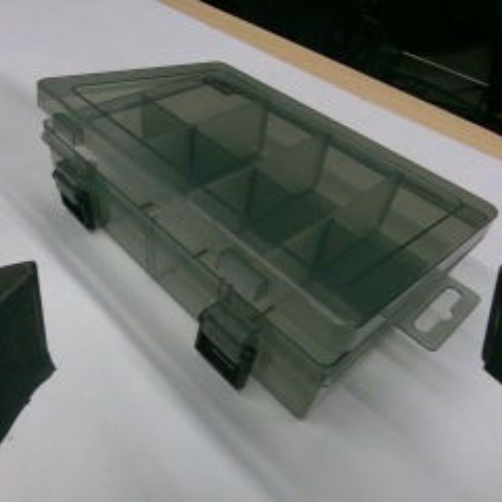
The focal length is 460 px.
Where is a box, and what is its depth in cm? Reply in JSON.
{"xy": [302, 235], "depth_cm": 19.5}
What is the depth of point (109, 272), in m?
0.225
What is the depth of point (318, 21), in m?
1.517
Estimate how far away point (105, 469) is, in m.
0.159
